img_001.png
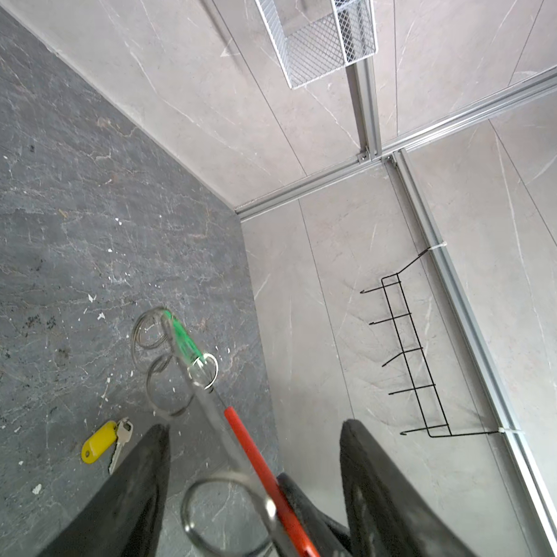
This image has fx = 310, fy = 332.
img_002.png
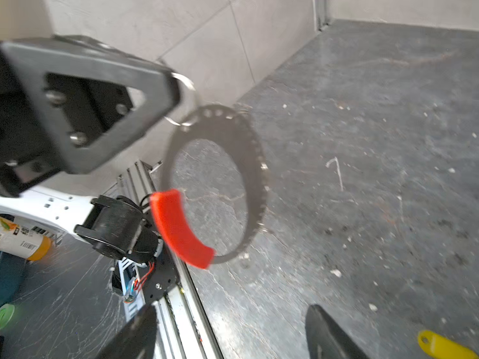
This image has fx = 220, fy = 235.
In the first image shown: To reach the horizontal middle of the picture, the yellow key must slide right.
